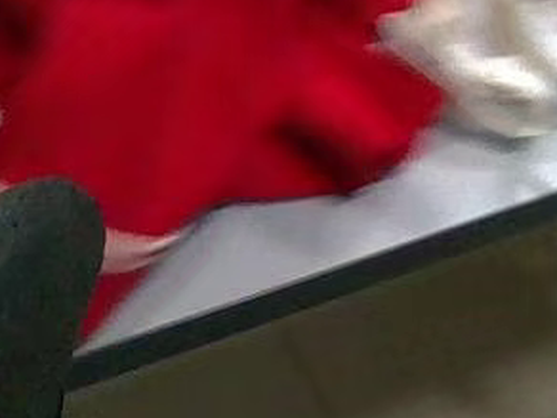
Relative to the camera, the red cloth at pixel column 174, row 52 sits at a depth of 25.2 cm.
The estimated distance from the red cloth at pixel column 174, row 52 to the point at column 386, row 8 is 12.7 cm.
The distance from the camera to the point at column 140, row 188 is 24.1 cm.
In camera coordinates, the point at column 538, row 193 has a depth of 29.9 cm.
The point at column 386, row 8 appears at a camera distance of 34.1 cm.
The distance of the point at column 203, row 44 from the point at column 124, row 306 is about 9.1 cm.
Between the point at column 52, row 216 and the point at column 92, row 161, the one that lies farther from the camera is the point at column 92, row 161.
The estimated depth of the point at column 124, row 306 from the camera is 25.2 cm.
